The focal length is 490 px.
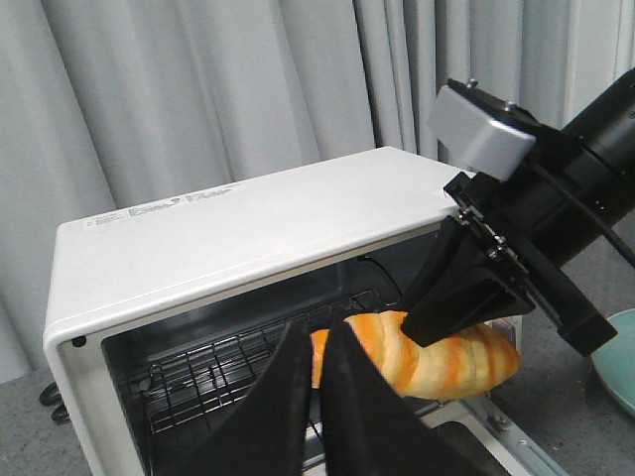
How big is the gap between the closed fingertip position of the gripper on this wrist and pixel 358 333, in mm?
174

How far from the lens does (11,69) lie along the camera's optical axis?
0.487m

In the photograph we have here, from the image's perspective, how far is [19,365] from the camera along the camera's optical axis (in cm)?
57.6

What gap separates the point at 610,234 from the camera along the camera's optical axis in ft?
0.740

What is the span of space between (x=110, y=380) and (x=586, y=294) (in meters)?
0.528

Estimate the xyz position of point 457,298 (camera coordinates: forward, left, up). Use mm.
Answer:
(267, -76, -44)

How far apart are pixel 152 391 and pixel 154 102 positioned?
31.0cm

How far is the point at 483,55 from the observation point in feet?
2.628

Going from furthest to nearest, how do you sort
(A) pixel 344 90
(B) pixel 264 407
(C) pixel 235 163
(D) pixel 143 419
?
(A) pixel 344 90
(C) pixel 235 163
(D) pixel 143 419
(B) pixel 264 407

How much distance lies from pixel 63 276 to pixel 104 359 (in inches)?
3.06

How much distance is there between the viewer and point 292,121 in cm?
62.9

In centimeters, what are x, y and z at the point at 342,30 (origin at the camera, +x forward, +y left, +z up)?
(67.2, -3.4, 25.7)

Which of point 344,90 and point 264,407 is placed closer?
point 264,407

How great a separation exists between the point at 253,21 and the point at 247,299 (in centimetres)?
32.3

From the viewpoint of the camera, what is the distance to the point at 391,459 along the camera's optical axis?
0.206ft

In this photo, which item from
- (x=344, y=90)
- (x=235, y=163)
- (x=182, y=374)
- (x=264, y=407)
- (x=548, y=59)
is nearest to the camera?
(x=264, y=407)

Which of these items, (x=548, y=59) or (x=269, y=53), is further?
(x=548, y=59)

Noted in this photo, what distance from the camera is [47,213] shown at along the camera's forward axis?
1.791ft

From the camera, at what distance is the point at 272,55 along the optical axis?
0.595 metres

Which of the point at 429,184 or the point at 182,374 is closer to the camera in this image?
the point at 429,184

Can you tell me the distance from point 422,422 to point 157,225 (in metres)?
0.364

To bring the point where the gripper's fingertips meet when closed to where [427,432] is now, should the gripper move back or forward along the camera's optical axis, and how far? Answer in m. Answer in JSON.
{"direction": "back", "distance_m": 0.046}

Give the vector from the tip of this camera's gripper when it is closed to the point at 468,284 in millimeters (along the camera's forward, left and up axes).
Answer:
(144, -80, -2)

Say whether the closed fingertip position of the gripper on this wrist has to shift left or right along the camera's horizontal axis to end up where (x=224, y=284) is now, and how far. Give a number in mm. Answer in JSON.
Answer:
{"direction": "left", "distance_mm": 58}

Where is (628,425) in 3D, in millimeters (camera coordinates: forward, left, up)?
(408, -257, -172)

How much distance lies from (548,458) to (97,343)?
31.4 cm

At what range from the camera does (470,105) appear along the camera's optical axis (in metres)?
0.214
